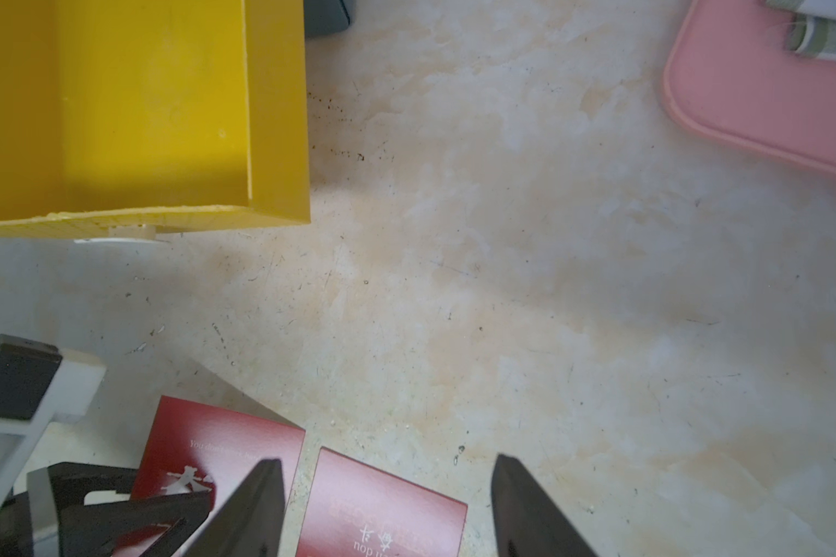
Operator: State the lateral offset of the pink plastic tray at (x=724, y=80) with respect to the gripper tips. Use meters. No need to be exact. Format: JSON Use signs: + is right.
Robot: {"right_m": 0.19}
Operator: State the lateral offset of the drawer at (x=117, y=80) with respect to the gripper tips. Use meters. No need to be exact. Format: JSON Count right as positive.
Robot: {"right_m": -0.17}
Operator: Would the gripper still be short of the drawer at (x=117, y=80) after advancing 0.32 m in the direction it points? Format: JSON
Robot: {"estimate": false}
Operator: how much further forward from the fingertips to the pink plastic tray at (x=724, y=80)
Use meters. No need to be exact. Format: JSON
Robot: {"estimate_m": 0.17}
